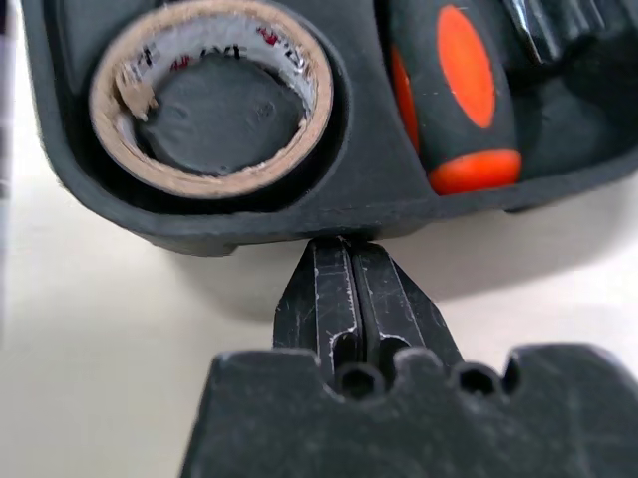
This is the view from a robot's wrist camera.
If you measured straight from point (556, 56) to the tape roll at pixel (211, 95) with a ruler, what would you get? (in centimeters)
9.7 cm

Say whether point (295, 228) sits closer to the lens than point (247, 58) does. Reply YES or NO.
YES

